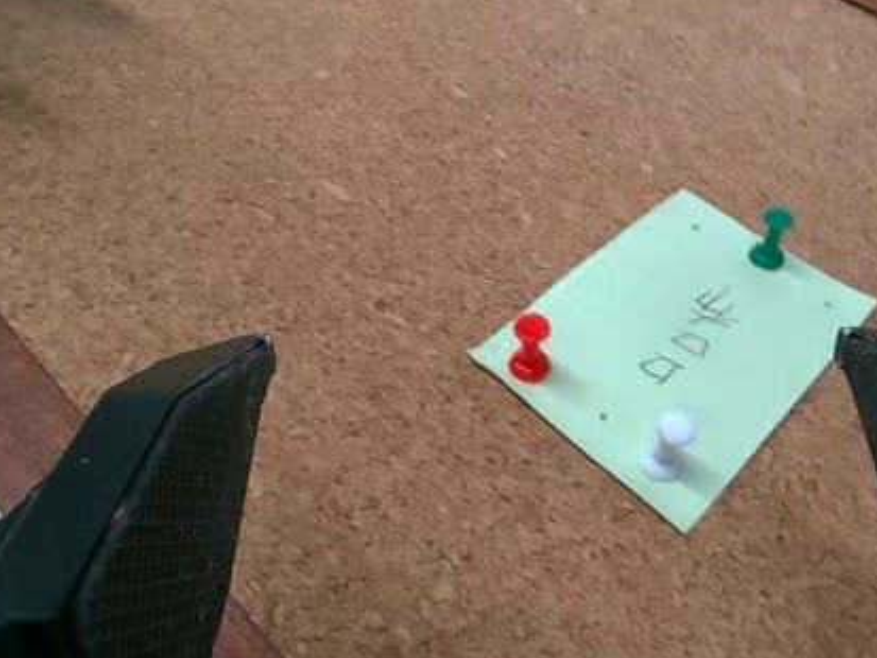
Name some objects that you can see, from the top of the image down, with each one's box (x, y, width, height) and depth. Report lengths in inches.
green paper note: [471, 191, 406, 342]; 6.8 in
green push pin: [750, 208, 44, 62]; 7.2 in
red push pin: [508, 312, 42, 72]; 6.2 in
white push pin: [641, 412, 56, 70]; 5.4 in

